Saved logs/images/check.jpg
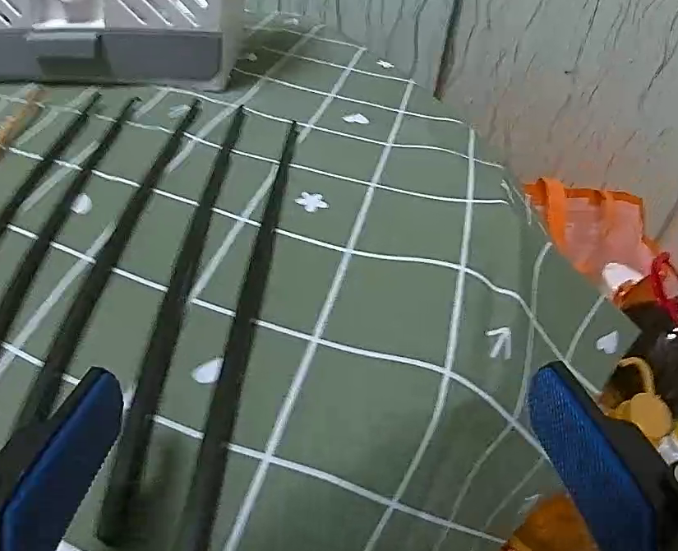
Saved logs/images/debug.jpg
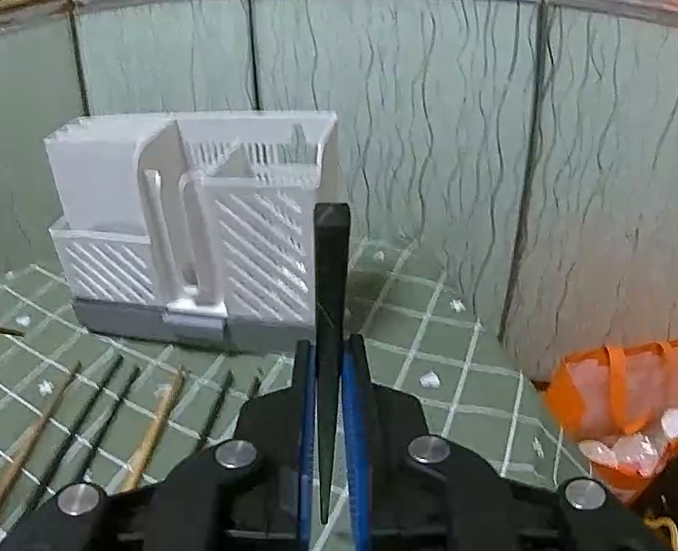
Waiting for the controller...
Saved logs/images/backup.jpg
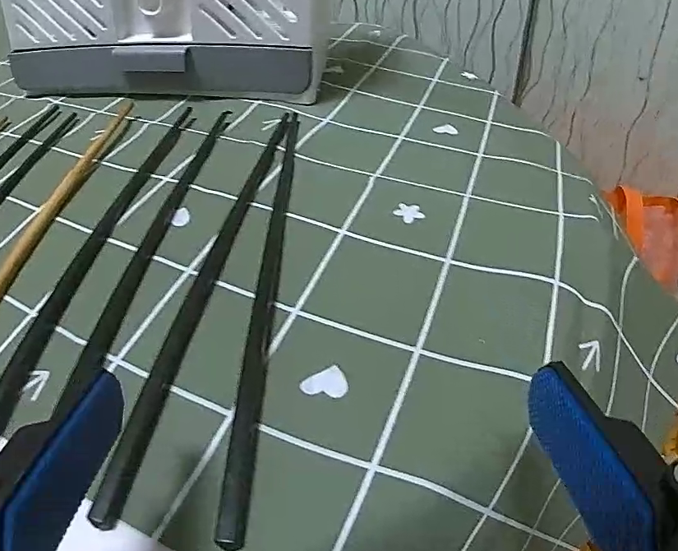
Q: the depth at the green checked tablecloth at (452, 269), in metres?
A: roughly 0.211 meters
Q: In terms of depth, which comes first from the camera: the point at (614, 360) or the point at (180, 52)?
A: the point at (614, 360)
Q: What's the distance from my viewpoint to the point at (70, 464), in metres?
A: roughly 0.082 meters
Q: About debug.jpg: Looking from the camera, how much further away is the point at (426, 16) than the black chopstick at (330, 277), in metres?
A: roughly 0.529 meters
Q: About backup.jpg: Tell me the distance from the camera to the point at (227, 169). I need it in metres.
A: roughly 0.256 meters
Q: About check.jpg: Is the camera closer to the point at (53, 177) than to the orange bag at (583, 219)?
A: yes
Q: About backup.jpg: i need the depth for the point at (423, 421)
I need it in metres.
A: roughly 0.161 meters
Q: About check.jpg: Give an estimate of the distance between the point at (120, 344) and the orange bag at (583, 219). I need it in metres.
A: roughly 0.615 meters
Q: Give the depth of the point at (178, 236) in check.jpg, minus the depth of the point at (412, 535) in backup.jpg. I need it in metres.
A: 0.066 meters
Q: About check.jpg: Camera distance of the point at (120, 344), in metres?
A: roughly 0.162 meters
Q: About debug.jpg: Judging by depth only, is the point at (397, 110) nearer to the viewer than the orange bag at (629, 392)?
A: no
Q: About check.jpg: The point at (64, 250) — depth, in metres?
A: roughly 0.186 meters
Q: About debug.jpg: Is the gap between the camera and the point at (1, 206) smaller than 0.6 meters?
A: no
